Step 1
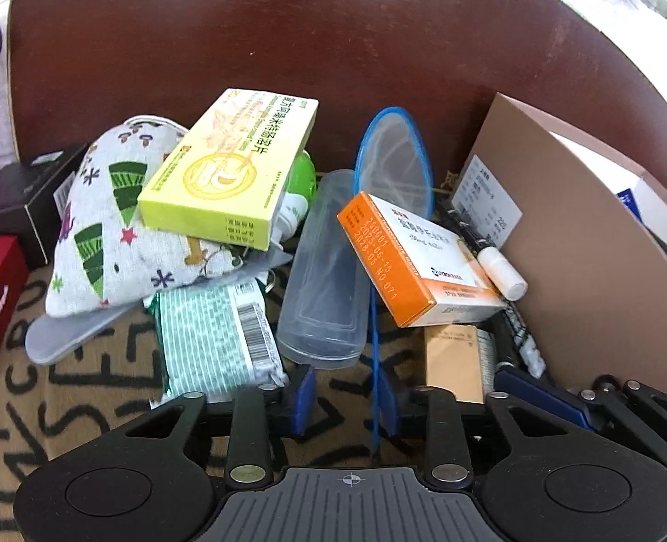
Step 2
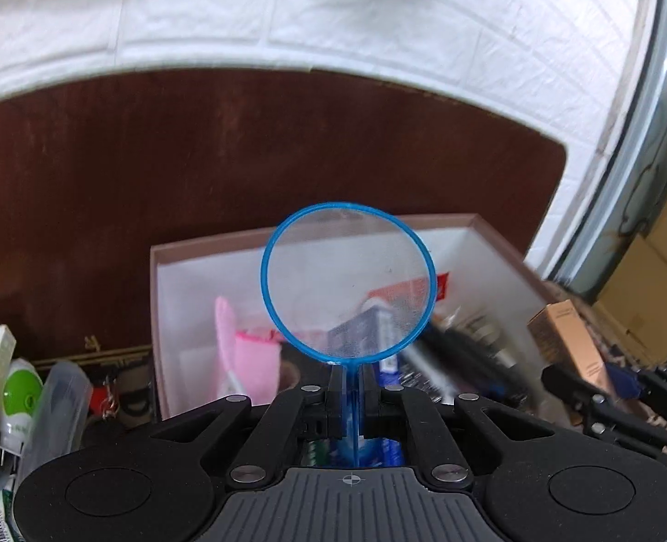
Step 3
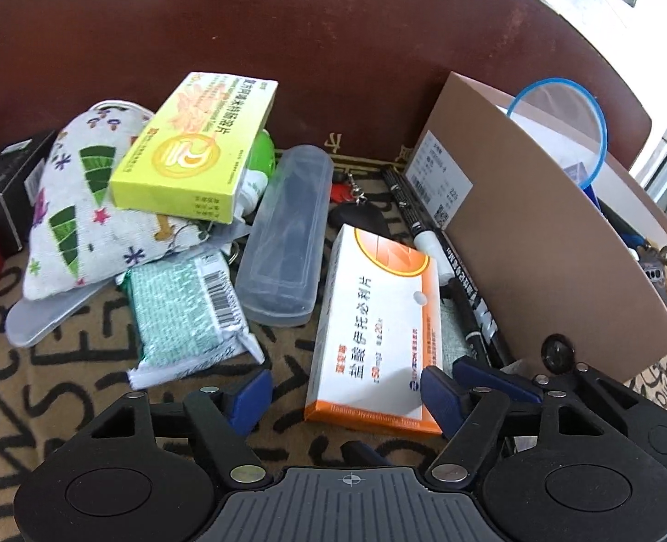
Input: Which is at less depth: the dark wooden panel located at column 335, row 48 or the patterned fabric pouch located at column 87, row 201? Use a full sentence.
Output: Of the dark wooden panel located at column 335, row 48 and the patterned fabric pouch located at column 87, row 201, the camera is closer to the patterned fabric pouch.
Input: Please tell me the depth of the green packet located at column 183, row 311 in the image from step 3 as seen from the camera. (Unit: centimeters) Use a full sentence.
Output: The green packet located at column 183, row 311 in the image from step 3 lies at roughly 14.7 cm from the camera.
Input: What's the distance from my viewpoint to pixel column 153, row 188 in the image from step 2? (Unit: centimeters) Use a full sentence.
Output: As far as I can tell, pixel column 153, row 188 in the image from step 2 is 20.0 cm from the camera.
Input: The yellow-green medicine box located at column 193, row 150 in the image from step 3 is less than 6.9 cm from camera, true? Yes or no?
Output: no
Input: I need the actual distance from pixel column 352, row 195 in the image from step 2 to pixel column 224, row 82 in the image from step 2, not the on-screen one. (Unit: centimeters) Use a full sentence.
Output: From pixel column 352, row 195 in the image from step 2 to pixel column 224, row 82 in the image from step 2 it is 13.5 cm.
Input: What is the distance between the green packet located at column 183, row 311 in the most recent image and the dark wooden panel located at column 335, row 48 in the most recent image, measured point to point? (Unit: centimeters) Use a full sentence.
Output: The 3D distance between the green packet located at column 183, row 311 in the most recent image and the dark wooden panel located at column 335, row 48 in the most recent image comes to 21.6 cm.
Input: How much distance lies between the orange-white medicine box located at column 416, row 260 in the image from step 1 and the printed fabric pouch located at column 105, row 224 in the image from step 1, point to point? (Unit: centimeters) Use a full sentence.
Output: Taking depth into account, the orange-white medicine box located at column 416, row 260 in the image from step 1 and the printed fabric pouch located at column 105, row 224 in the image from step 1 are 15.2 cm apart.
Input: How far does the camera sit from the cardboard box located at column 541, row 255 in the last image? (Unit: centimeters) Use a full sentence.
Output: The cardboard box located at column 541, row 255 in the last image sits 18.4 cm from the camera.
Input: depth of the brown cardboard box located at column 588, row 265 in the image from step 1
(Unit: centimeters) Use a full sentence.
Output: Seen from the camera, the brown cardboard box located at column 588, row 265 in the image from step 1 lies at a depth of 16.0 cm.
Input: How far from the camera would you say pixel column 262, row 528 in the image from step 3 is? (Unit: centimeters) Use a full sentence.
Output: The photo places pixel column 262, row 528 in the image from step 3 at a depth of 4.4 cm.
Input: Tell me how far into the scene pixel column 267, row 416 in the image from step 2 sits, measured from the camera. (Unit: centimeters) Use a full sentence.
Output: Pixel column 267, row 416 in the image from step 2 is at a depth of 8.1 cm.
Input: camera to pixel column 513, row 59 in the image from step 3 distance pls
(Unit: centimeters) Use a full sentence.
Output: From the lens, pixel column 513, row 59 in the image from step 3 is about 25.5 cm away.
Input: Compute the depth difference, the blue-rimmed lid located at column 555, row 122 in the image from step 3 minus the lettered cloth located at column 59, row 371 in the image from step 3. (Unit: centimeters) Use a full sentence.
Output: Measured from the camera, the blue-rimmed lid located at column 555, row 122 in the image from step 3 sits behind the lettered cloth located at column 59, row 371 in the image from step 3 by 9.2 cm.
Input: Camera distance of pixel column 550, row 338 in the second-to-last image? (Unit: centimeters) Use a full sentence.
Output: The camera's distance to pixel column 550, row 338 in the second-to-last image comes out to 18.5 cm.
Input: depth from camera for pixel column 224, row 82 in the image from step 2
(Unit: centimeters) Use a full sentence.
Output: Pixel column 224, row 82 in the image from step 2 sits 18.0 cm from the camera.
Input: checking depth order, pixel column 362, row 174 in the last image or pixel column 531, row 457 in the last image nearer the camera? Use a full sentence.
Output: Of pixel column 362, row 174 in the last image and pixel column 531, row 457 in the last image, nearest the camera position is pixel column 531, row 457 in the last image.
